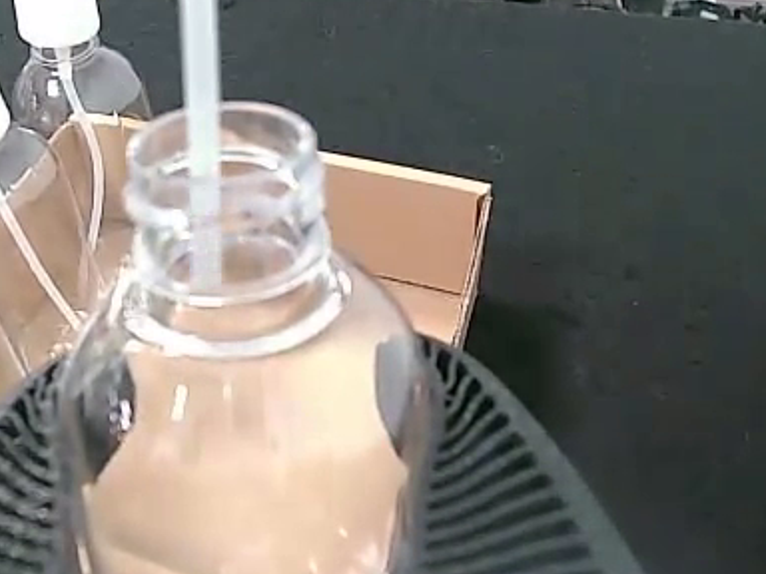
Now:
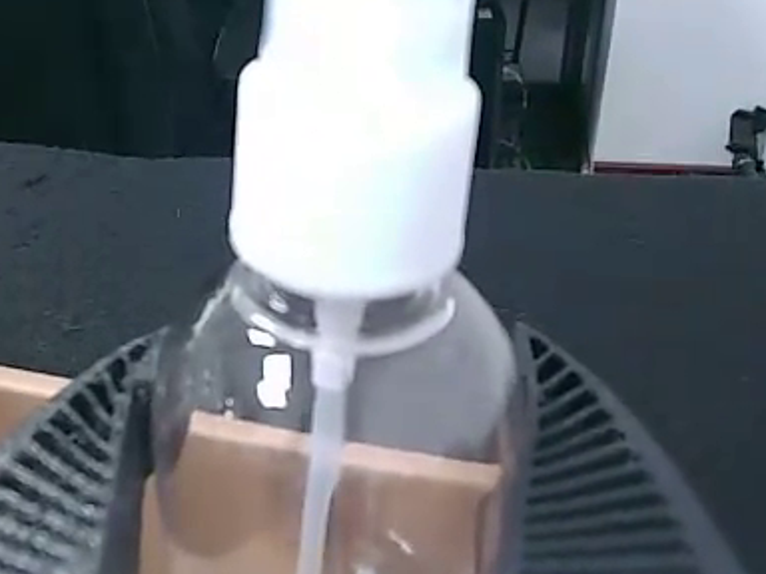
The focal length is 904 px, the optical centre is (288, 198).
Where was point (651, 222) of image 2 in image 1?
[662, 28]
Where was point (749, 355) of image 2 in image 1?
[701, 115]
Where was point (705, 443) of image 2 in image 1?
[659, 162]
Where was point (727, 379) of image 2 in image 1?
[683, 128]
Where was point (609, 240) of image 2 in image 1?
[630, 39]
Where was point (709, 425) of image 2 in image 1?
[665, 153]
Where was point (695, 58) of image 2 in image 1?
out of view
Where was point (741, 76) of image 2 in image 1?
out of view
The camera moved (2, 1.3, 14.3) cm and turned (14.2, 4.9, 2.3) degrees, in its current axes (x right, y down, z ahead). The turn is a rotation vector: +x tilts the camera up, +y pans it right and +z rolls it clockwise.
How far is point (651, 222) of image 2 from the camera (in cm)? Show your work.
Match in image 1: (662, 28)
Lens distortion: small
Corrected for the turn = (662, 28) rotated by (-14.2, -4.9, -2.3) degrees = (566, 243)
Disparity in x = 566 − 651 = -85 px
Pixels from centre = 566 − 288 = 278 px
Depth = (focal length × move right − pixels from centre × move ahead) ÷ disparity = (904 × 2 − 278 × 14.3) ÷ (-85) = (1808 − 3975.4) ÷ (-85) = -2167.4 ÷ (-85) = 25.5 cm
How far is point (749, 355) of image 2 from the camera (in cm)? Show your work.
Match in image 1: (701, 115)
Lens distortion: small
Corrected for the turn = (701, 115) rotated by (-14.2, -4.9, -2.3) degrees = (614, 325)
Disparity in x = 614 − 749 = -135 px
Pixels from centre = 614 − 288 = 326 px
Depth = (focal length × move right − pixels from centre × move ahead) ÷ disparity = (904 × 2 − 326 × 14.3) ÷ (-135) = (1808 − 4661.8) ÷ (-135) = -2853.8 ÷ (-135) = 21.1 cm
